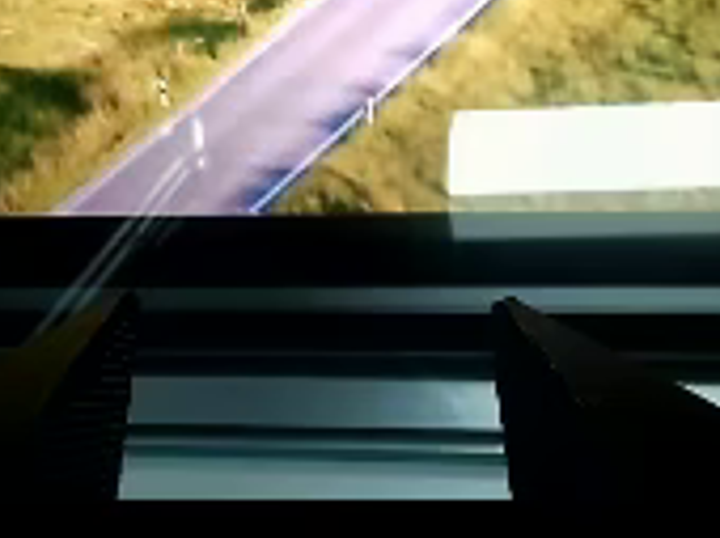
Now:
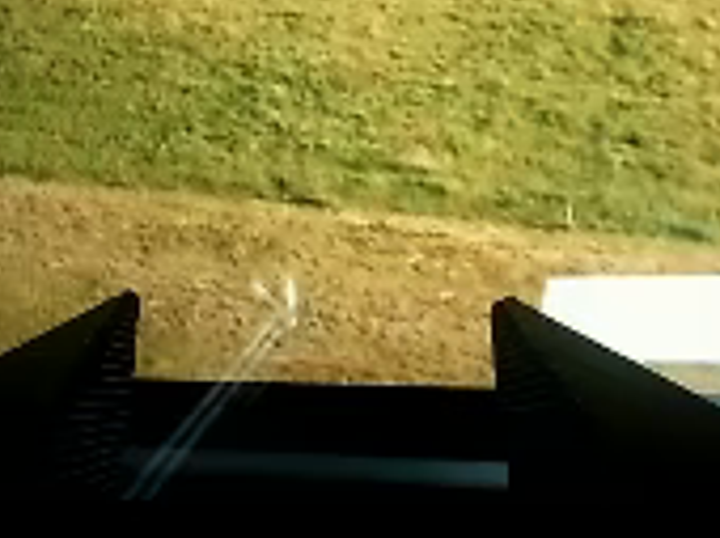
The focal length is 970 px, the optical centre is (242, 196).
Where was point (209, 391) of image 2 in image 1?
[113, 229]
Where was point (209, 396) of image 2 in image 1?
[113, 234]
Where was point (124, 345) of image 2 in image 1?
on the gripper
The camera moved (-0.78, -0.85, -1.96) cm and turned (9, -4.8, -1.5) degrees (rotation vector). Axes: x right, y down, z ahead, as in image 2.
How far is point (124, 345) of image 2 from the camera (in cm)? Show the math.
Same point in image 1: it moves with the camera, so can't triangulate
Depth by eye ≈ 15.2 cm
